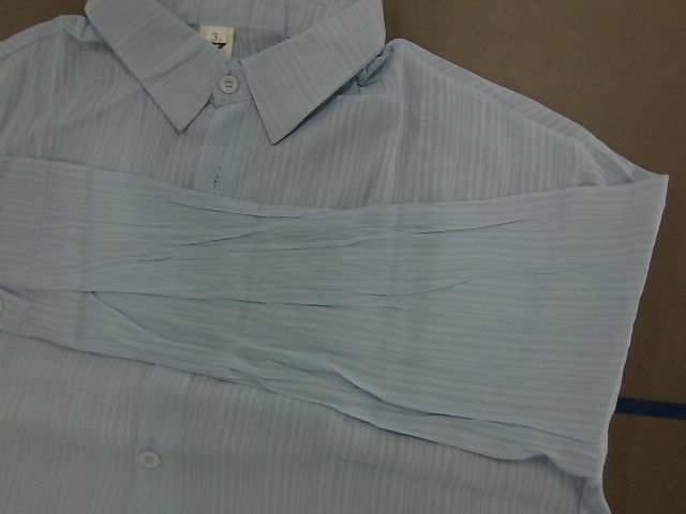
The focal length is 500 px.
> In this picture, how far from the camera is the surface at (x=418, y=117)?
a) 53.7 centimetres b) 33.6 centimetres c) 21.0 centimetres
b)
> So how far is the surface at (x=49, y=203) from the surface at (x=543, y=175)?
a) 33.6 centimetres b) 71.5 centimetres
a)
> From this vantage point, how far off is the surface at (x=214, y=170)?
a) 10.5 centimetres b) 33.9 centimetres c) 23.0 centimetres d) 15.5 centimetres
b)
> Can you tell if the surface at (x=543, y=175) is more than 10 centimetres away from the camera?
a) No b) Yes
b)
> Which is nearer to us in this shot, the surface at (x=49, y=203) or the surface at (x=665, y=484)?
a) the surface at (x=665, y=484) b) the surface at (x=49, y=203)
a)
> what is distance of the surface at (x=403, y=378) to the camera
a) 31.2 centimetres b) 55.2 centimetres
a)
